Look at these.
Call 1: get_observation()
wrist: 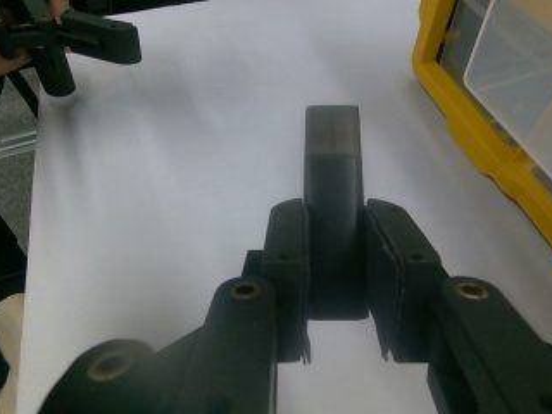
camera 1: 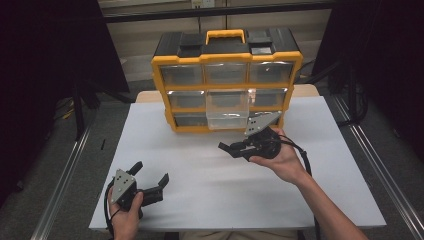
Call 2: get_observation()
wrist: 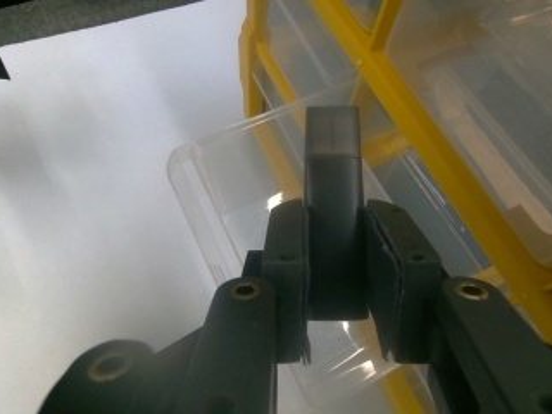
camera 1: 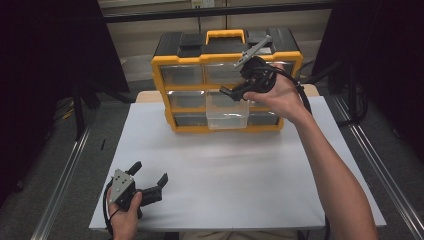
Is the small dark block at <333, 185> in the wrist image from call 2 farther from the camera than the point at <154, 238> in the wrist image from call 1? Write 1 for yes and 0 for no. 0
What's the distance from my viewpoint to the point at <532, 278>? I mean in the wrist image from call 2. 5.0 in
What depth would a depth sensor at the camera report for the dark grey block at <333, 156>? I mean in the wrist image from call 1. 3.6 in
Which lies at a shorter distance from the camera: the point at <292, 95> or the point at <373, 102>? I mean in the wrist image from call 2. the point at <373, 102>
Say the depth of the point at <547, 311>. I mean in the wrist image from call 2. 4.8 in
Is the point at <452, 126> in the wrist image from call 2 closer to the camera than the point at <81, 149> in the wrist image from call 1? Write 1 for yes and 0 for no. 1
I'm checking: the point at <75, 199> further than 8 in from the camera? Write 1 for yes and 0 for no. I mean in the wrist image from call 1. 1
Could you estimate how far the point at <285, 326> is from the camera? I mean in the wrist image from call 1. 2.9 in
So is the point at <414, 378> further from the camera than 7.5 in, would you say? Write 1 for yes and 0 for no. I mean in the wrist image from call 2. 1
